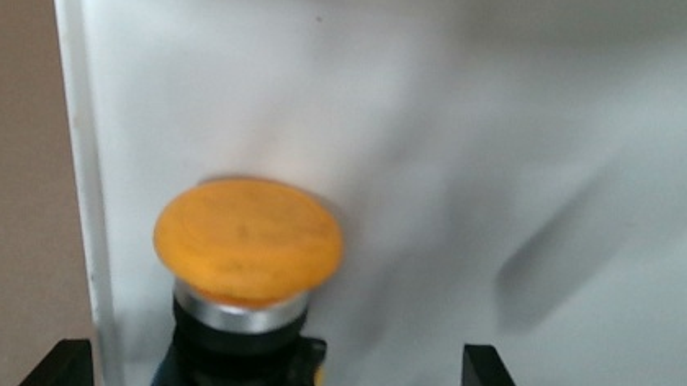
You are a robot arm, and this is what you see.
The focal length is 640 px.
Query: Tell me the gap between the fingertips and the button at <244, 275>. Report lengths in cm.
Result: About 4.1 centimeters.
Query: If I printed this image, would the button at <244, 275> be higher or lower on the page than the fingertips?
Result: Higher.
